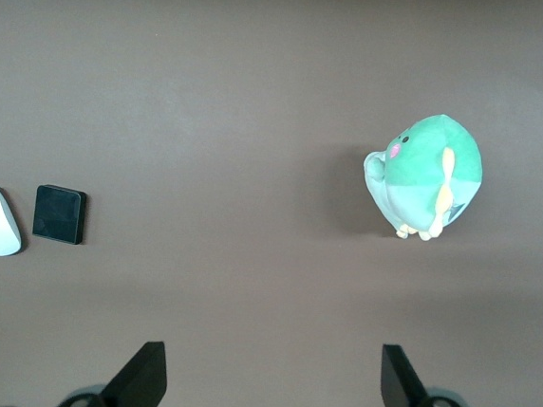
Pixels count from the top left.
Input: How much does the wrist need to advance for the fingertips to be even with the green plush dinosaur?
[A] 23 cm [B] 11 cm
Output: A
Input: Lining up with the green plush dinosaur — what's the left/right and up/down move for the gripper?
[A] 14 cm left and 7 cm down [B] 14 cm right and 7 cm down [C] 14 cm left and 7 cm up [D] 14 cm right and 7 cm up
Output: D
